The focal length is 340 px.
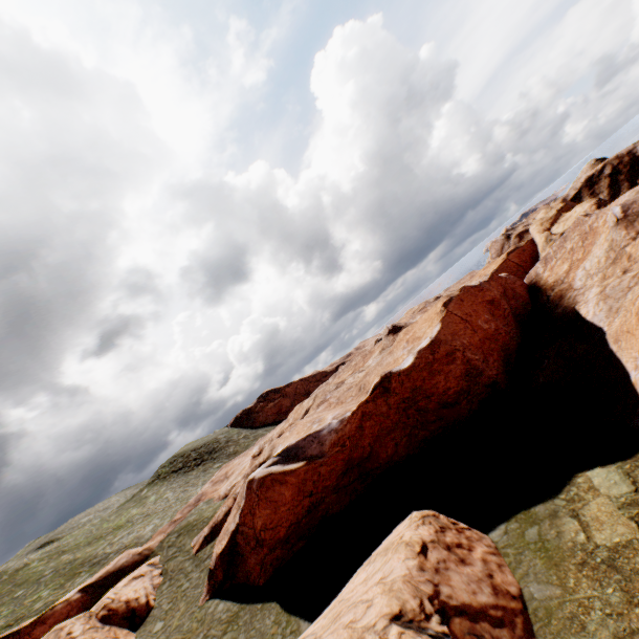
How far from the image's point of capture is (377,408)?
918 inches

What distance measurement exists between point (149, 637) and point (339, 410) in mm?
17772

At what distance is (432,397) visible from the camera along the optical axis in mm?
24532

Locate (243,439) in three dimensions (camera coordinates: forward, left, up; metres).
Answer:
(58.94, 13.33, -21.29)

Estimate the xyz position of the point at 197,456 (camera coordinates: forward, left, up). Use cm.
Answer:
(5737, 2087, -2358)

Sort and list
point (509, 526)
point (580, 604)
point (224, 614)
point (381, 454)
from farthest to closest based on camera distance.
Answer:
point (381, 454)
point (224, 614)
point (509, 526)
point (580, 604)

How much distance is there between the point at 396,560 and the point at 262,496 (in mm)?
9738

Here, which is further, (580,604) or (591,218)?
(591,218)

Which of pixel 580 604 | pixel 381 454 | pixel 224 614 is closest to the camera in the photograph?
pixel 580 604

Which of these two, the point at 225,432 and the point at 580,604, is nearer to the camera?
the point at 580,604

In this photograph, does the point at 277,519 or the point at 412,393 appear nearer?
the point at 277,519

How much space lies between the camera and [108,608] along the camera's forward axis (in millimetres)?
22035

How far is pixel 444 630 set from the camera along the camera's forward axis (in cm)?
967

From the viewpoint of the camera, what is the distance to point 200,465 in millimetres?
54390

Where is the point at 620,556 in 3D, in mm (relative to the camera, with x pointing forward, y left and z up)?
(11424, -10403, -8221)

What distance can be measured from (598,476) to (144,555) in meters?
34.6

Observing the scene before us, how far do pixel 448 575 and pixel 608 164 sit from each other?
65598 millimetres

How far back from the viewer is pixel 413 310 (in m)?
67.9

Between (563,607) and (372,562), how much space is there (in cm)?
691

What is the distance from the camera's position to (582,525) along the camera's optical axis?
13.2 m

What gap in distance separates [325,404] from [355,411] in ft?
30.2

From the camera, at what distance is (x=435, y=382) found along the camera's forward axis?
24260 mm

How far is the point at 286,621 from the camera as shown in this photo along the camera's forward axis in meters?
16.0
